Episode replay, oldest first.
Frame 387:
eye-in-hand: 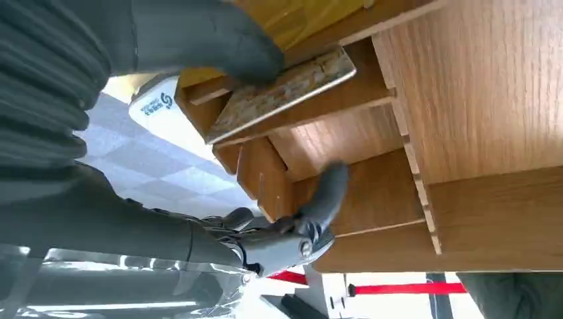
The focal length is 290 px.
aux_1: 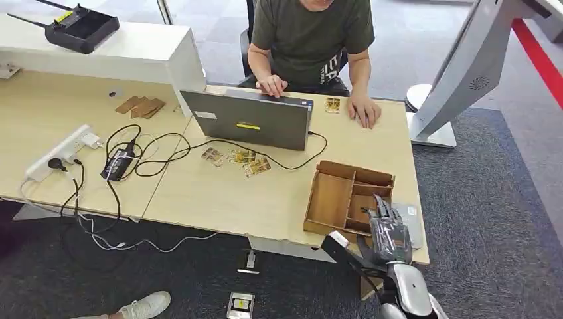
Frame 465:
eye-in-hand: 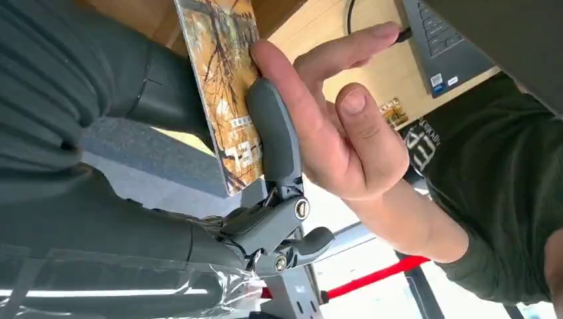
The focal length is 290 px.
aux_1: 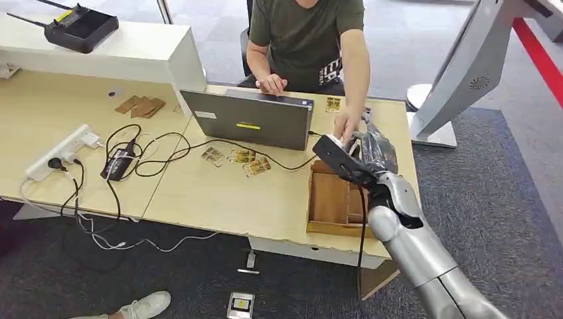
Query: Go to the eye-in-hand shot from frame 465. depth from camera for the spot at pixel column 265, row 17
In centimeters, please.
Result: Roughly 18.9 cm.
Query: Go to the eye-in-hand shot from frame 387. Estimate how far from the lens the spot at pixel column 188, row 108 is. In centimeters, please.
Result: Maybe 14.7 cm.
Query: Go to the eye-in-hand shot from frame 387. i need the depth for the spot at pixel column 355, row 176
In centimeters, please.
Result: Estimated at 21.4 cm.
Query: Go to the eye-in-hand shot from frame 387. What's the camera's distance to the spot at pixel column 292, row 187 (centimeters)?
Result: The spot at pixel column 292, row 187 sits about 24.0 cm away.
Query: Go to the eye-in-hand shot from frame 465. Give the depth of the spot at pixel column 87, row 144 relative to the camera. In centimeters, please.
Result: Approximately 138.2 cm.
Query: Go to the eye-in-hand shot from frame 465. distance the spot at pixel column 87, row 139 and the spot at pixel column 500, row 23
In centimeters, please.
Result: About 157.7 cm, straight-line.
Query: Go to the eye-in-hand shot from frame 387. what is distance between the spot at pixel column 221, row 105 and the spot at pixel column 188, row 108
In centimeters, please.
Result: Close to 2.5 cm.
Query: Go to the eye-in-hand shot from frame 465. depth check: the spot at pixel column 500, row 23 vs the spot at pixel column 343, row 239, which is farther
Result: The spot at pixel column 343, row 239, I'd say.
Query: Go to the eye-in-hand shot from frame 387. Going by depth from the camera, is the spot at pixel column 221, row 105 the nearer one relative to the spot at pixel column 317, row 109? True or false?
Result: false
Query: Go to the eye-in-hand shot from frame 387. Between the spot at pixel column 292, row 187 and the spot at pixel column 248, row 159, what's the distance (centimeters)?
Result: Best guess: 6.2 cm.
